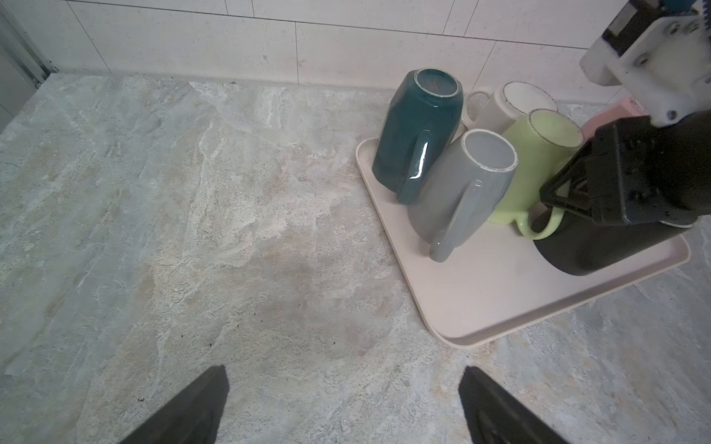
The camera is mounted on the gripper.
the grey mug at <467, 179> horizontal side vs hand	right
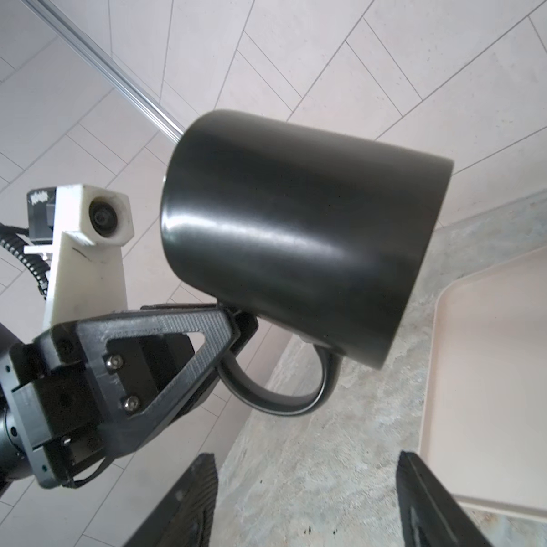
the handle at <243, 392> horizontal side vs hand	left
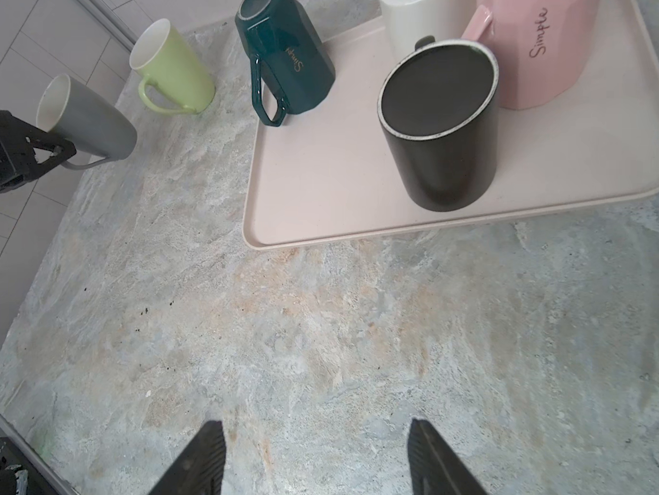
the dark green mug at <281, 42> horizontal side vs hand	left
